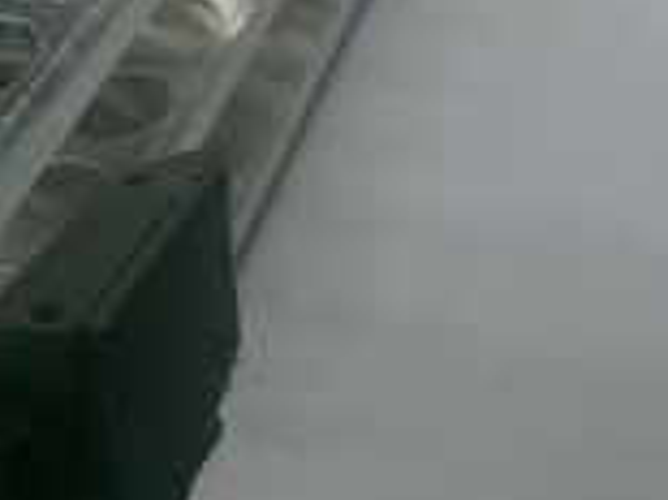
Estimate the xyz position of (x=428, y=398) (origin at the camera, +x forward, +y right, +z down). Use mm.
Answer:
(181, 19, 29)

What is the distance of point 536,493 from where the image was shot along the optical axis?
16.6 centimetres

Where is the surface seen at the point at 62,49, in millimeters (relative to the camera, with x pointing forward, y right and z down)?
(138, -38, -29)

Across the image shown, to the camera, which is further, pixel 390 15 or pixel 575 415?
pixel 390 15

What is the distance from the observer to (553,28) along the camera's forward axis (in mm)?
242

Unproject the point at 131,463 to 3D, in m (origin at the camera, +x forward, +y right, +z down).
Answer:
(0.077, -0.016, 0.017)

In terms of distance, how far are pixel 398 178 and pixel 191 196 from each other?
5.04 inches

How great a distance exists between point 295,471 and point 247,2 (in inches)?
3.54

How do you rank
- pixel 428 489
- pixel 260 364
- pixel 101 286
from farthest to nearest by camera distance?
pixel 260 364 > pixel 428 489 > pixel 101 286

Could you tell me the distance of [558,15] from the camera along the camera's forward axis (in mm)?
245

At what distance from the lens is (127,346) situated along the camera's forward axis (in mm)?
77

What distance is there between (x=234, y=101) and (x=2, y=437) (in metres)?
0.149

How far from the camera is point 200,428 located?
90 millimetres

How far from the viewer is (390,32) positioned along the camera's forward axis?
0.815 ft

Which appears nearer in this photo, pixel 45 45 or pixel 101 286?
pixel 101 286

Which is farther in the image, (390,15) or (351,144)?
(390,15)

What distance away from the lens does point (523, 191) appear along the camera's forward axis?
8.23 inches

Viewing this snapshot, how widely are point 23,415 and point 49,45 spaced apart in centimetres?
7.9

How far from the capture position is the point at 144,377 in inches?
3.13

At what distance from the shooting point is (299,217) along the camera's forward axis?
0.213 m

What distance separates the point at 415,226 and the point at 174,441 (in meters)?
0.128

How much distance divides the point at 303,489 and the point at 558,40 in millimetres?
134

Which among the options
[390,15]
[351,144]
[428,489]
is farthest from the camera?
[390,15]
